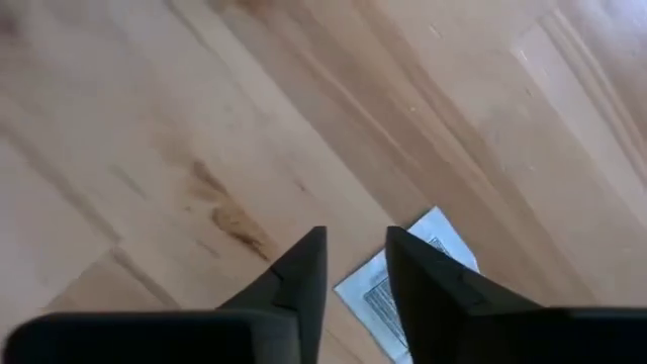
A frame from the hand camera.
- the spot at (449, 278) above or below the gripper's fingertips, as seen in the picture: Below.
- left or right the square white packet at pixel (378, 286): Right.
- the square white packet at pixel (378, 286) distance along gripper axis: 0.034 meters.
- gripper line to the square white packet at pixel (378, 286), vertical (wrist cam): Down 0.047 meters.
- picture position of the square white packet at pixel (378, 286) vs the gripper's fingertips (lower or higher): Lower.
